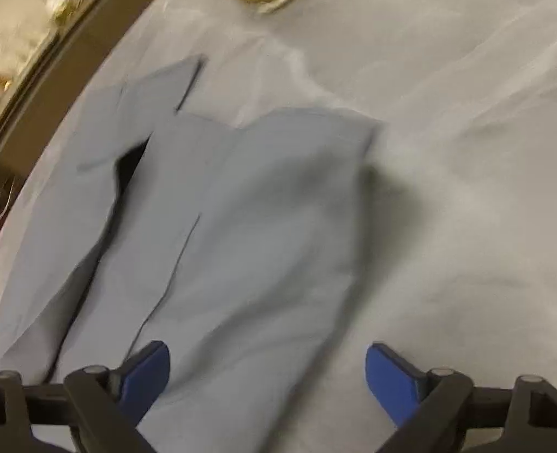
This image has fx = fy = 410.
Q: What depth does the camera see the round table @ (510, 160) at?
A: That's 0.163 m.
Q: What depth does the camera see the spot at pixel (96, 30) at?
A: That's 1.339 m.
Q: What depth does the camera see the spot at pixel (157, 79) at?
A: That's 0.394 m.
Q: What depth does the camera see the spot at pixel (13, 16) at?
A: That's 1.363 m.
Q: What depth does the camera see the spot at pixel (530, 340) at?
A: That's 0.130 m.
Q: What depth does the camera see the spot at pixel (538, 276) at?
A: That's 0.138 m.
